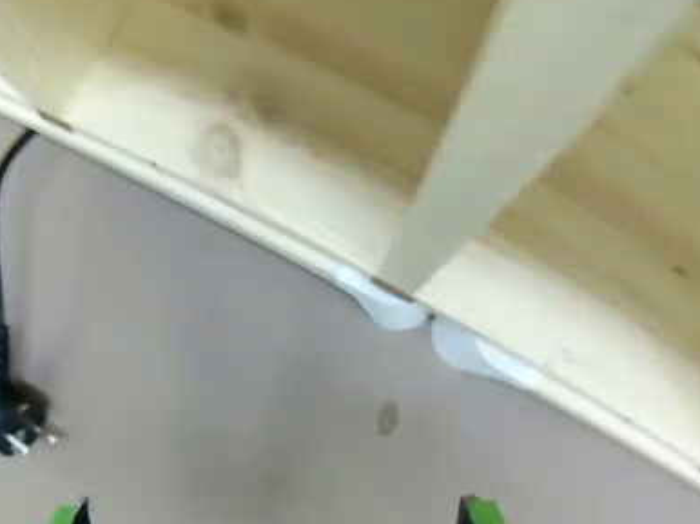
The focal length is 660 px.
Question: Is the point at x=494, y=147 at a shallower depth than the point at x=316, y=519? Return a boolean.
Answer: True

Question: Is the point at x=525, y=131 at a shallower depth than the point at x=325, y=144? Return a boolean.
Answer: True

Question: Is the point at x=40, y=86 at a shallower depth than the point at x=184, y=225? Return a boolean.
Answer: True

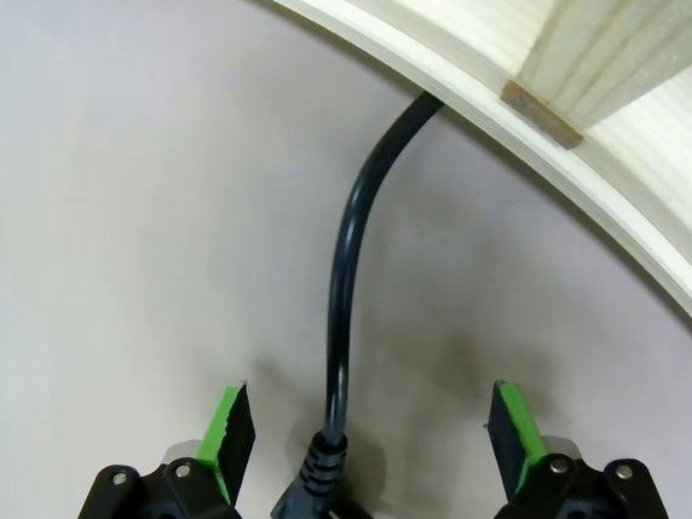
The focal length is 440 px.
Question: Is the point at x=391, y=59 at a shallower depth than the point at x=409, y=500? Return a boolean.
Answer: True

Question: Is the point at x=321, y=447 at a shallower depth than the point at x=613, y=226? Return a boolean.
Answer: False

Question: Is the point at x=463, y=110 at a shallower depth than the point at x=390, y=211? Return a boolean.
Answer: True

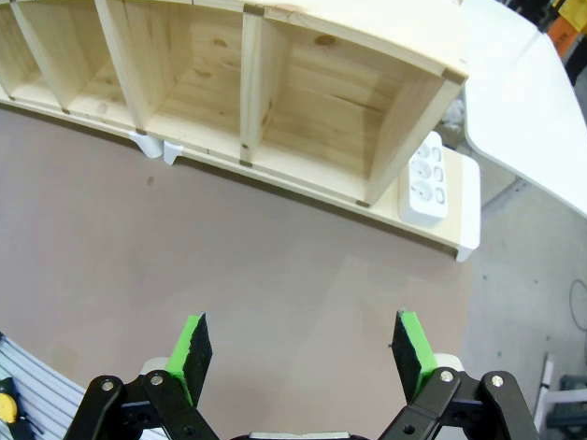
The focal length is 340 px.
Question: Is the point at x=44, y=417 at a shallower depth than the point at x=527, y=327? Return a boolean.
Answer: True

